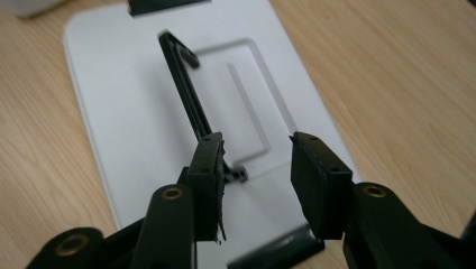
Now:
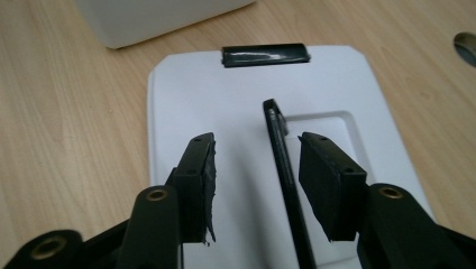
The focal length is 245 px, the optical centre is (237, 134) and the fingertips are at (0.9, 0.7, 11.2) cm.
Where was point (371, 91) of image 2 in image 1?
[269, 17]
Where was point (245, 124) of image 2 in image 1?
[157, 65]
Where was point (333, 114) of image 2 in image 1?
[239, 43]
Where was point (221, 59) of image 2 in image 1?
[129, 11]
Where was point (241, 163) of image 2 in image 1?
[166, 96]
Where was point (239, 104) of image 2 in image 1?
[149, 49]
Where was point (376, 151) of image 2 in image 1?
[279, 68]
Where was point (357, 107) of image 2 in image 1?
[257, 32]
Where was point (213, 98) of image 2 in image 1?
[128, 45]
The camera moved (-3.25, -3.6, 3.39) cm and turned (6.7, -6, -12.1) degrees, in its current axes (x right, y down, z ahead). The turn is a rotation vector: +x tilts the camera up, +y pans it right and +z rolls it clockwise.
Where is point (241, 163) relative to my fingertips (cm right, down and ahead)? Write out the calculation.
In image 1: (166, 96)
Lens distortion: small
Without the rotation = (166, 96) rotated by (-6.7, 6, 12.1) degrees = (200, 114)
Disparity in y = 114 - 163 = -49 px
Pixels from centre = 114 - 134 = -20 px
Depth = (focal length * move down - pixels from centre * move ahead) / disparity = (245 * (-3.6) - (-20) * 3.39) / (-49) = (-882 - (-67.8)) / (-49) = -814.2 / (-49) = 16.6 cm
Right of the camera = (x - centre x) * depth / focal length = (241 - 237) * 16.6 / 245 = 0.3 cm
Down from the camera = (y - centre y) * depth / focal length = (163 - 134) * 16.6 / 245 = 2.0 cm
Offset = (right, down, depth) - fingertips = (0.3, 2.0, 16.6) - (0.9, 0.7, 11.2) = (-0.6, 1.3, 5.4) cm
Would closing now pinch that exact spot? no
